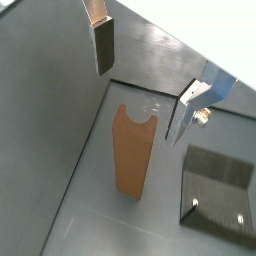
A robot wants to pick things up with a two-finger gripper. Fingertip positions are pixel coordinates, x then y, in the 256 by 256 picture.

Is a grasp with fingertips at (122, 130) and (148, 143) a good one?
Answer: No

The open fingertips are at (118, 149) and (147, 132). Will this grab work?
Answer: No

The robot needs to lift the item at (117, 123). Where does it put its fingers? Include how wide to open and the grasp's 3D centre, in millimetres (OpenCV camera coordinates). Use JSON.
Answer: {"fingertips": [[109, 129], [159, 154]], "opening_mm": 69, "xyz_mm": [11, 12, 202]}

